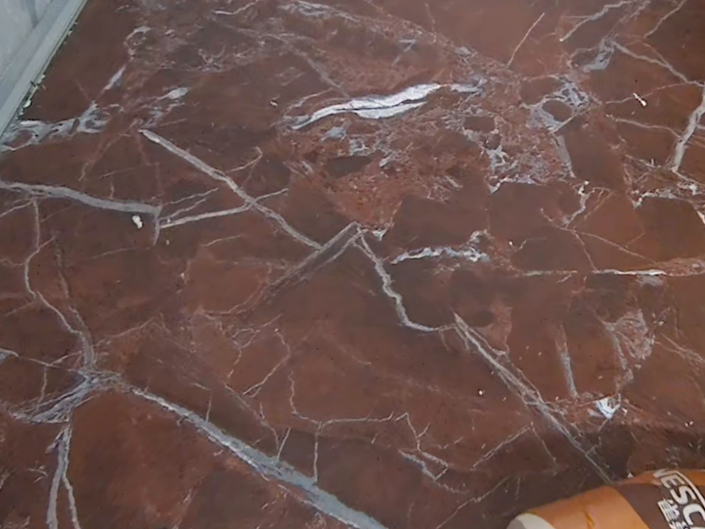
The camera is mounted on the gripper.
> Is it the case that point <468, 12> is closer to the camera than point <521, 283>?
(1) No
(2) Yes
1
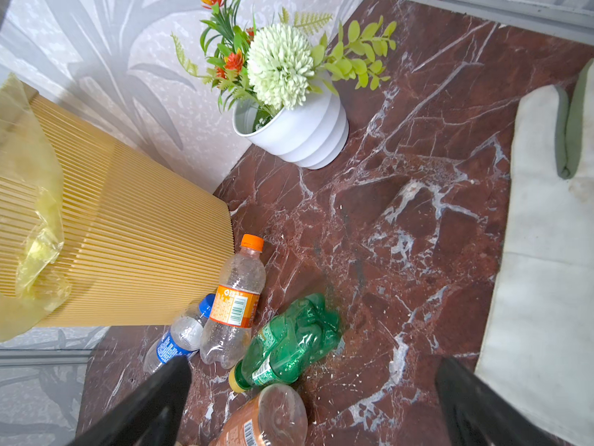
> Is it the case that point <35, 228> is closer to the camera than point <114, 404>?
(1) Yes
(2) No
1
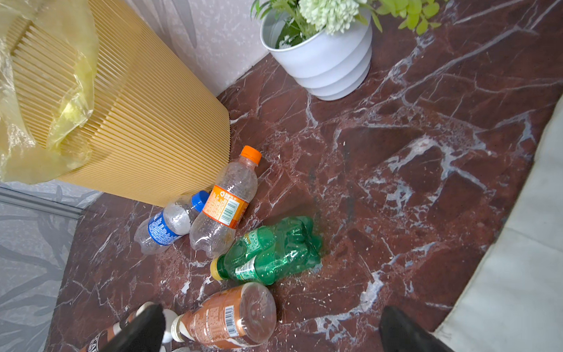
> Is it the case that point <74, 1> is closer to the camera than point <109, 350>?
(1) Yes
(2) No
2
